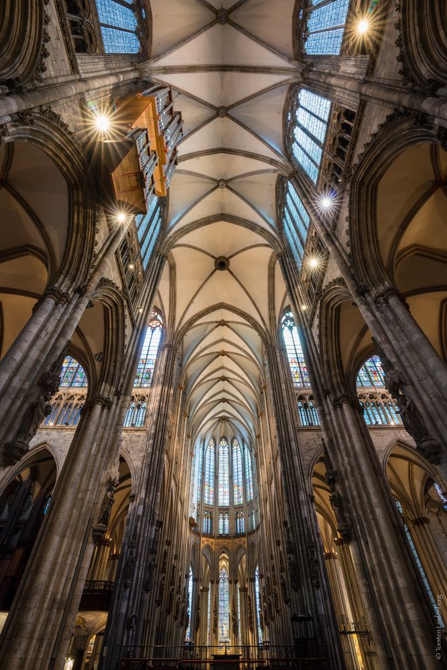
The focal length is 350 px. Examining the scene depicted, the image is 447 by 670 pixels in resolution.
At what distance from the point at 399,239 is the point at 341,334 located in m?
3.73

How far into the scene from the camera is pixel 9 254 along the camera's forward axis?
11117mm

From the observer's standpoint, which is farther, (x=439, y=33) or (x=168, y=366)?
(x=168, y=366)

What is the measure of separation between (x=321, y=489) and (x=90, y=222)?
2137 cm

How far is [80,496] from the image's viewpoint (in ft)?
27.3

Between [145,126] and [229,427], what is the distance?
33.9 m

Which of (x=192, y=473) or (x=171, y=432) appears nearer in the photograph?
(x=171, y=432)

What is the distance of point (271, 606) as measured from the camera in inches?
768

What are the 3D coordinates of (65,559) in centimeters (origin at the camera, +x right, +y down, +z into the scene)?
(-338, 480, 746)

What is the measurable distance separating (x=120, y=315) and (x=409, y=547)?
10.1 meters

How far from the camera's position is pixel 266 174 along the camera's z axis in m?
17.8

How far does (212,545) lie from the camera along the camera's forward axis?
108 feet

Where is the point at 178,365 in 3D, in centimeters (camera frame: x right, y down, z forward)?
(-302, 205, 2352)

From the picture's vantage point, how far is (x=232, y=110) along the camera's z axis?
52.1 ft

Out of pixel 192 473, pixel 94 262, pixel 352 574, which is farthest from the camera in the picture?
pixel 192 473

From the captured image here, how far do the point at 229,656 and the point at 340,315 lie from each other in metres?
14.8

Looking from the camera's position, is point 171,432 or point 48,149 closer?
point 48,149

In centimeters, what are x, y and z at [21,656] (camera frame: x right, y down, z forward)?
(-350, 559, 606)

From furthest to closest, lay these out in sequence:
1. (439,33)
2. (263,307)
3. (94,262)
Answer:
(263,307) > (94,262) > (439,33)

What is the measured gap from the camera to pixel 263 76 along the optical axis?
14.2 meters

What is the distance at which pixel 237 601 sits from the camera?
30438 millimetres

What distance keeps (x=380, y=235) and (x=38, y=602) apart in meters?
11.9

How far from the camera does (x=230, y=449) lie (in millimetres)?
39031
